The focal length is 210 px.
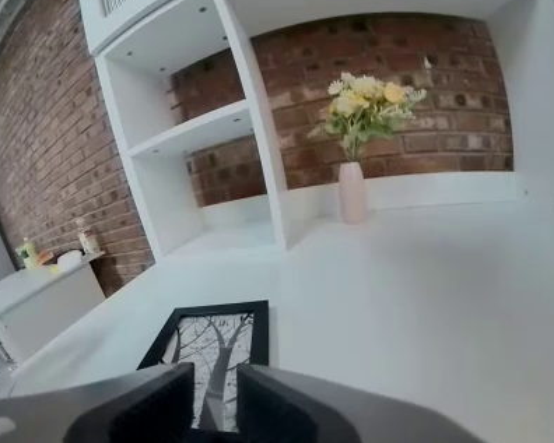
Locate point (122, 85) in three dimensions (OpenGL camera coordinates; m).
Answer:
(-0.302, 0.310, -0.343)

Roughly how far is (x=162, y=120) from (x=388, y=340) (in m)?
0.61

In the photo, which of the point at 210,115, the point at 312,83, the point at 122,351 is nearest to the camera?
the point at 122,351

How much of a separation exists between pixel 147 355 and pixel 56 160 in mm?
1173

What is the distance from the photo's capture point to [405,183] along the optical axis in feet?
1.72

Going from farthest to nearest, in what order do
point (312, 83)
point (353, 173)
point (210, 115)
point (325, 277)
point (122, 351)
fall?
1. point (312, 83)
2. point (353, 173)
3. point (210, 115)
4. point (325, 277)
5. point (122, 351)

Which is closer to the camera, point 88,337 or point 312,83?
point 88,337

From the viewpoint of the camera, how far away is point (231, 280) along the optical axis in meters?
0.30

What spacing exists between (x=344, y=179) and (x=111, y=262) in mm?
1029

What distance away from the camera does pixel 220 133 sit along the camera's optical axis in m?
0.42

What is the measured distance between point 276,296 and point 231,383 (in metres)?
0.12

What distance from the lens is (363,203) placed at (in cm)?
45.6

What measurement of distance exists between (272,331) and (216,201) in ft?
1.80

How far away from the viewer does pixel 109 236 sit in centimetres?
76.0

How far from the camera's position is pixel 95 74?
0.57 m

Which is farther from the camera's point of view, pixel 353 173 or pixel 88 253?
pixel 88 253

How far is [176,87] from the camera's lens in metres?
0.58

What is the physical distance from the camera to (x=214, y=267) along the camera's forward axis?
34.2 cm

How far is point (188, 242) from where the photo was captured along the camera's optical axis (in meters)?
0.49

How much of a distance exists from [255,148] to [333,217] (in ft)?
0.96

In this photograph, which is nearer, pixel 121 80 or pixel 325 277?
pixel 325 277

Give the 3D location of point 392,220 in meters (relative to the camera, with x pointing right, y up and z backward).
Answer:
(0.250, 0.008, -0.460)

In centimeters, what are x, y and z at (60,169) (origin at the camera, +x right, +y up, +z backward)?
(-101.6, 31.2, -68.8)
